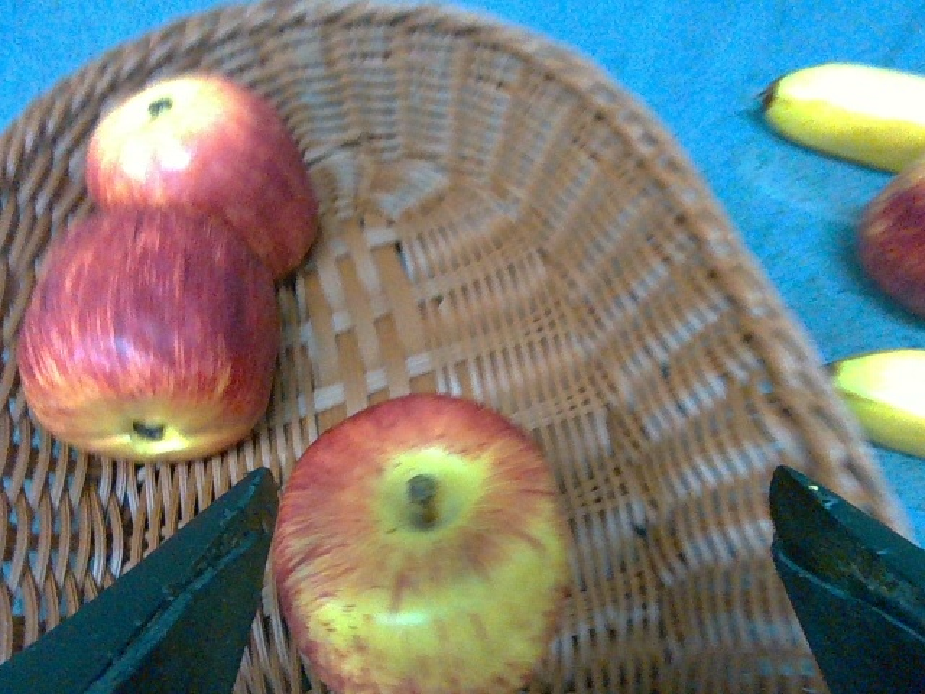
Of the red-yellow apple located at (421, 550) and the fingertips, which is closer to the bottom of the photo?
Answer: The red-yellow apple located at (421, 550) is nearer the bottom of the photo than the fingertips.
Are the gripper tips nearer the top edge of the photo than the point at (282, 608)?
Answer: Yes.
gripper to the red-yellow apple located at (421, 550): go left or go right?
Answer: For the red-yellow apple located at (421, 550), it's left.
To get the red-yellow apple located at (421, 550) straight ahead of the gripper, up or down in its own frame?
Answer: It's down in the gripper's frame.
